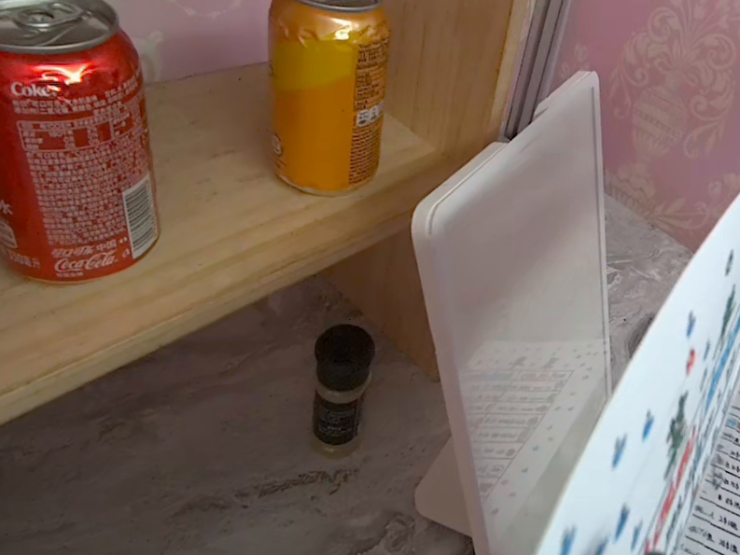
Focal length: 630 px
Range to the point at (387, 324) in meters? about 0.624 metres
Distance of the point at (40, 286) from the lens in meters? about 0.354 metres
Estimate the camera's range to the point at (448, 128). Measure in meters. about 0.454 metres
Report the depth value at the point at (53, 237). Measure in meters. about 0.330 metres
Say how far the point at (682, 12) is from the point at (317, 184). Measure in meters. about 0.571 metres
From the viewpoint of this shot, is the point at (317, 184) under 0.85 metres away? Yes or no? yes
